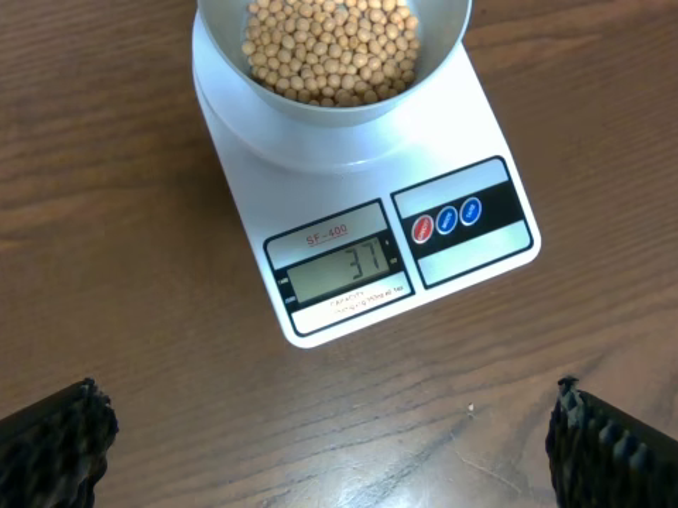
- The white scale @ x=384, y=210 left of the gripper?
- no
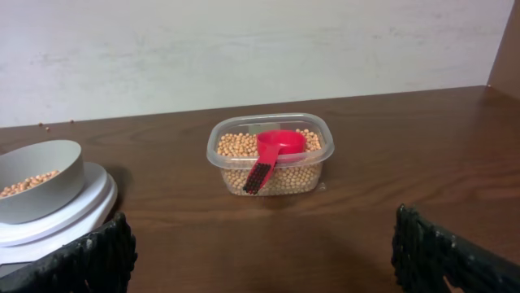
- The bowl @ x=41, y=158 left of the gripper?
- yes
